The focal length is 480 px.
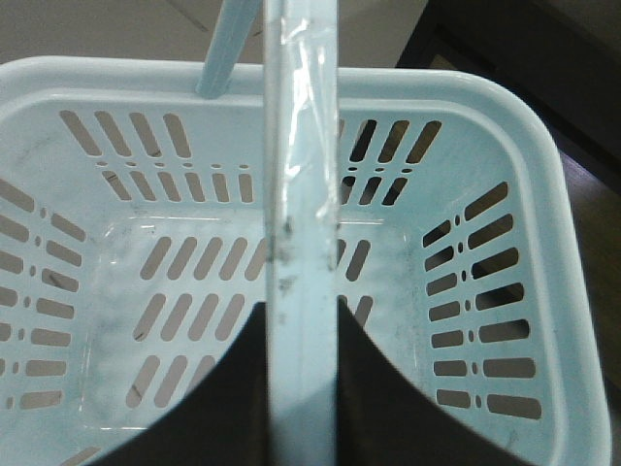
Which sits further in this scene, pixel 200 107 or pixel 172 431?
pixel 200 107

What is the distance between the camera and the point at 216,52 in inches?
7.65

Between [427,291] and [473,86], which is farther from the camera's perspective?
[427,291]

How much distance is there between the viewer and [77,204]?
0.968 ft

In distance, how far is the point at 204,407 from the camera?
72 millimetres

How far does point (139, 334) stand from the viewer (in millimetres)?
319

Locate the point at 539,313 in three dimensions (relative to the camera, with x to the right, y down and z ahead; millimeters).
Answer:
(104, 43, 207)

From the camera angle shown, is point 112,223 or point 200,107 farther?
point 112,223

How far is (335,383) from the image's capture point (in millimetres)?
83

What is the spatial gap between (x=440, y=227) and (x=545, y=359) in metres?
0.120

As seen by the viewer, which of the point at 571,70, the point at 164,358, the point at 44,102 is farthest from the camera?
the point at 571,70

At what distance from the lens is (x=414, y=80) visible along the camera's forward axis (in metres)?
0.228

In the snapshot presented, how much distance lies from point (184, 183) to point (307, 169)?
0.231 meters

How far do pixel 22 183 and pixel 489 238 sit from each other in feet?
0.789

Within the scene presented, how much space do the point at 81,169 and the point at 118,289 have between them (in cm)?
9.4

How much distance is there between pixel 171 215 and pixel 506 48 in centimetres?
71.5

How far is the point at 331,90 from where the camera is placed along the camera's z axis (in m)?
0.095

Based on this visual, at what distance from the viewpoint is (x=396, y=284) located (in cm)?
33.4

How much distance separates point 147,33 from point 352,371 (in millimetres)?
1703

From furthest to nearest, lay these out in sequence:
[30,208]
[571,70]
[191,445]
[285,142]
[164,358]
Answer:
1. [571,70]
2. [164,358]
3. [30,208]
4. [285,142]
5. [191,445]

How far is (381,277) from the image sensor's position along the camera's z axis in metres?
0.336

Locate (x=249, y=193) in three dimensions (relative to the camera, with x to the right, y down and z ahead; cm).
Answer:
(-3.2, -1.3, 32.3)

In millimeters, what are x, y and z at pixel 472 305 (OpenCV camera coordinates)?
(96, 51, 267)
